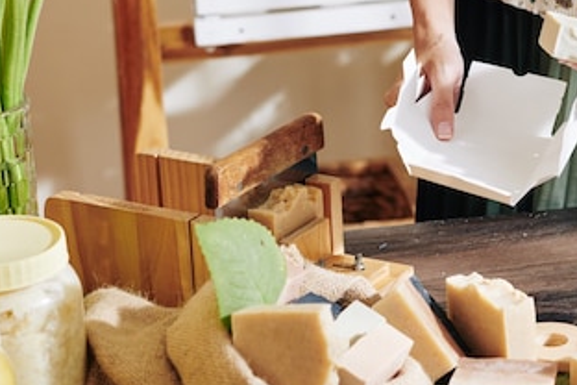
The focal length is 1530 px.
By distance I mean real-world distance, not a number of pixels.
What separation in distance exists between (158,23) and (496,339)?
2.05 m

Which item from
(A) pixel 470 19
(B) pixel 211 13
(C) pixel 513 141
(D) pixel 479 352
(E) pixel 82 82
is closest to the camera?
(D) pixel 479 352

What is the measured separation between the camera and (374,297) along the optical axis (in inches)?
54.5

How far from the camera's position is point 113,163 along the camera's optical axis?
11.5ft

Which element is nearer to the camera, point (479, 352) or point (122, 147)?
point (479, 352)

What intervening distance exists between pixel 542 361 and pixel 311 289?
0.69ft

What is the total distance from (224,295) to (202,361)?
0.05 metres

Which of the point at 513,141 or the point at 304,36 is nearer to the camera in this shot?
the point at 513,141

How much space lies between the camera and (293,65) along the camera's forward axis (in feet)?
11.5

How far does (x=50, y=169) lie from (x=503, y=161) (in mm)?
2015

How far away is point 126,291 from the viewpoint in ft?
4.61

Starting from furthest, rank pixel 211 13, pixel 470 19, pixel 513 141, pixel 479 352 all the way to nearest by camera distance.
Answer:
pixel 211 13
pixel 470 19
pixel 513 141
pixel 479 352

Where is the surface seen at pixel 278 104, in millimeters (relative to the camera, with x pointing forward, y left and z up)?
(3531, 23, 202)

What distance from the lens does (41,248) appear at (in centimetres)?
121

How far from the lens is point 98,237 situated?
1432 millimetres

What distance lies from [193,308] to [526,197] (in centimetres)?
70

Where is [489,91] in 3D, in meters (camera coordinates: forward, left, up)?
(1.66, -0.22, 0.11)

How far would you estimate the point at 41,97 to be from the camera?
3.43 m

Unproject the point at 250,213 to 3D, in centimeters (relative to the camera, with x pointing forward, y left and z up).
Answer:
(145, 4, -2)

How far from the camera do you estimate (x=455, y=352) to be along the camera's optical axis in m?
1.35

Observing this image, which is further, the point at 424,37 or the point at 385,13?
the point at 385,13

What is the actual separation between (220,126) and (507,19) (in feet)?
5.47

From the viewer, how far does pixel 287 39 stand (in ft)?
10.1
